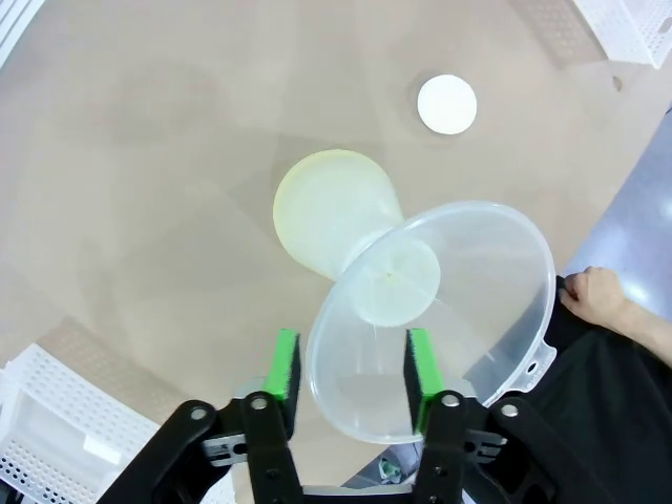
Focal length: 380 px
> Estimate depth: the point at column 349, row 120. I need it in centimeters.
About 30.1 cm from the camera.
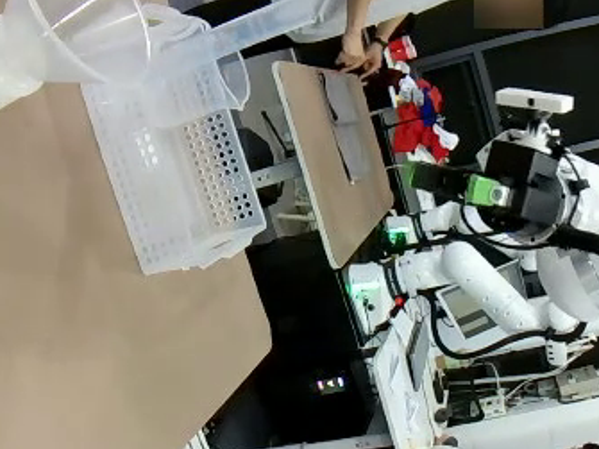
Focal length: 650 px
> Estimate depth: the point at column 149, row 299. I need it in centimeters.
About 66.8 cm from the camera.
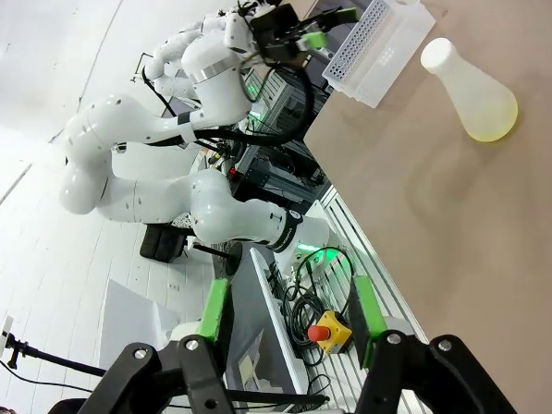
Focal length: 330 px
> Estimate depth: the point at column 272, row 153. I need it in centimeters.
About 232.1 cm from the camera.
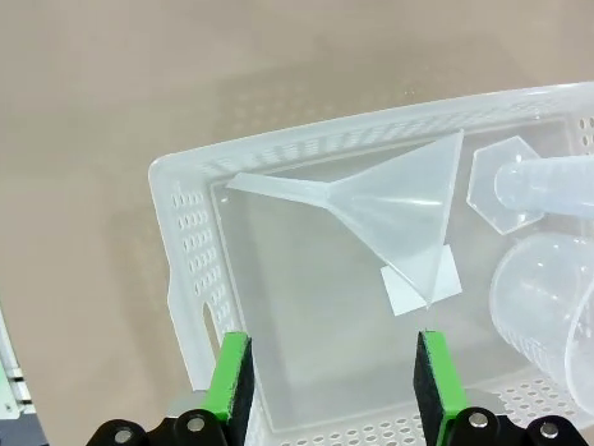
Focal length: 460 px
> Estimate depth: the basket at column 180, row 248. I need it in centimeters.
About 22.9 cm from the camera.
